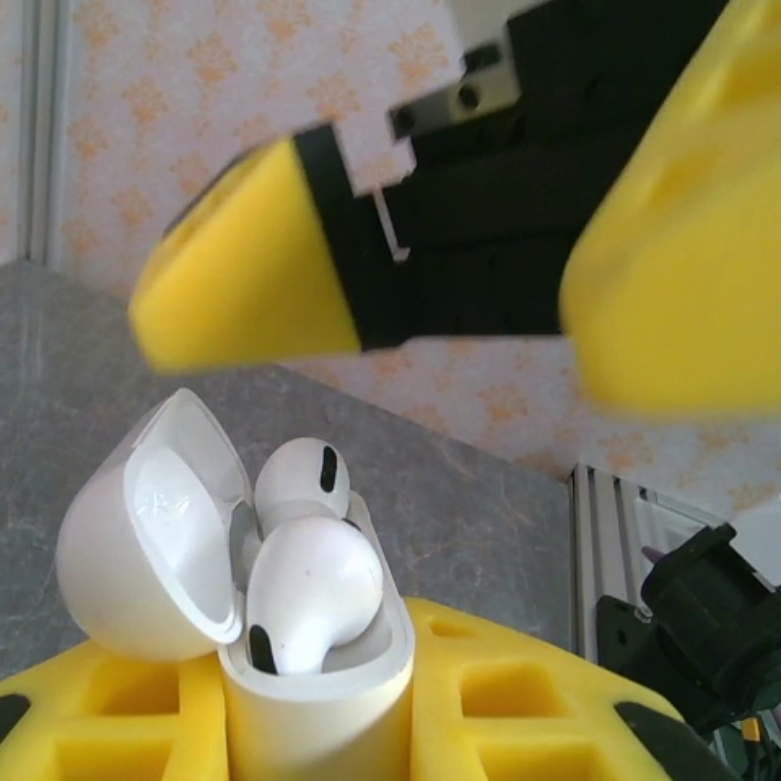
| the earbud at (x=316, y=578) camera range | 7 cm |
